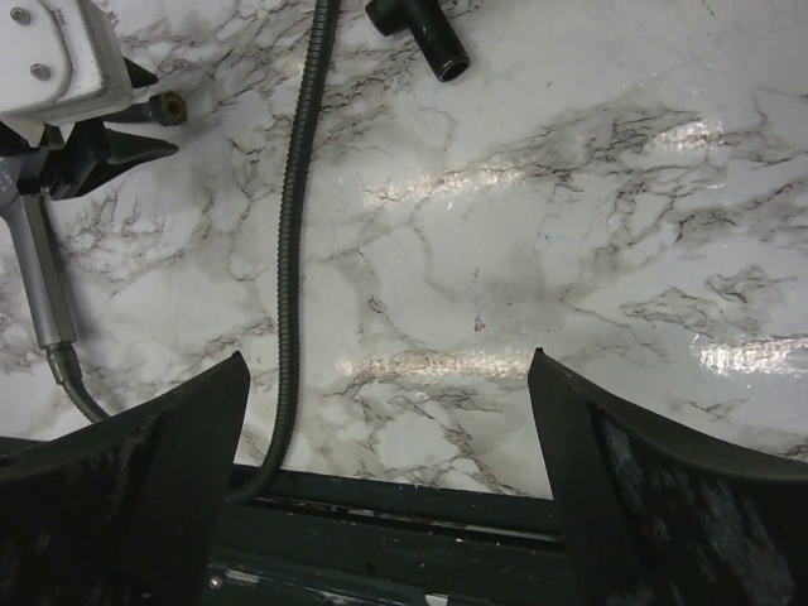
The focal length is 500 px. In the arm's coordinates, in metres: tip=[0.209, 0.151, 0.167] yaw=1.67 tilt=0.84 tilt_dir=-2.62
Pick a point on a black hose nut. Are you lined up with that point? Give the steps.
Black hose nut: at (436, 53)
Where the gripper would land if it went straight down: (507, 307)
Offset right in the image ≈ -0.033 m
Offset up in the image ≈ 0.138 m
Image right, in the arm's axes = (cos(yaw), sin(yaw)) = (cos(1.67), sin(1.67)) = (-0.099, 0.995)
Image up, in the arm's axes = (-sin(yaw), cos(yaw)) = (-0.995, -0.099)
Move = offset right * image right + offset up * image up = -0.033 * (-0.099, 0.995) + 0.138 * (-0.995, -0.099) = (-0.134, -0.046) m
Target = tip + move = (0.209, 0.151) + (-0.134, -0.046) = (0.075, 0.105) m
Distance to move = sqrt((-0.134)^2 + (-0.046)^2) = 0.142 m
Lined up (within 0.02 m)? 0.142 >= 0.02, so no
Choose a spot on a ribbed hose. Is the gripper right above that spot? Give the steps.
Ribbed hose: at (287, 360)
Where the gripper would land if it went straight down: (507, 307)
Offset right in the image ≈ -0.151 m
Offset up in the image ≈ -0.042 m
Image right, in the arm's axes = (cos(yaw), sin(yaw)) = (cos(1.67), sin(1.67)) = (-0.099, 0.995)
Image up, in the arm's axes = (-sin(yaw), cos(yaw)) = (-0.995, -0.099)
Move = offset right * image right + offset up * image up = -0.151 * (-0.099, 0.995) + (-0.042) * (-0.995, -0.099) = (0.057, -0.146) m
Target = tip + move = (0.209, 0.151) + (0.057, -0.146) = (0.266, 0.005) m
Distance to move = sqrt(0.057^2 + (-0.146)^2) = 0.157 m
Lined up (within 0.02 m)? 0.157 >= 0.02, so no
